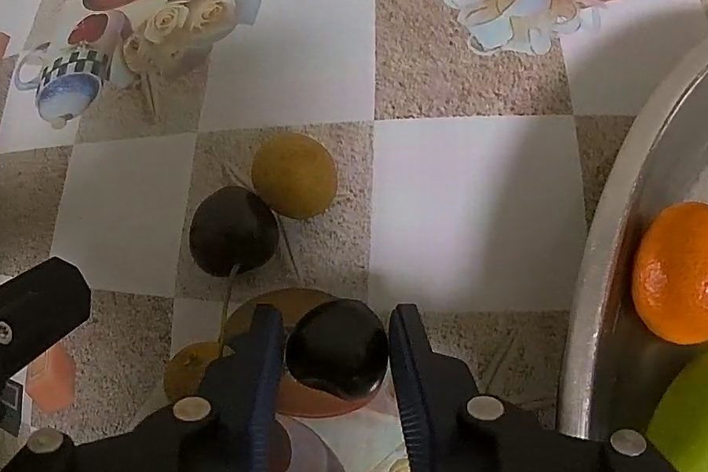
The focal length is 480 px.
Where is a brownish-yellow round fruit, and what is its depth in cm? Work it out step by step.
Pixel: (295, 170)
Edge pixels: (263, 143), (327, 208)
Apparent size = √((327 − 263)² + (208 − 143)²) = 91 px
Real size ≈ 2.6 cm
Depth = focal length × real size / apparent size = 480 × 2.6 / 91 = 13.7 cm
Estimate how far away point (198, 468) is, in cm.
6.5
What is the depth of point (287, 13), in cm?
17.7
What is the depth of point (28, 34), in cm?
22.5
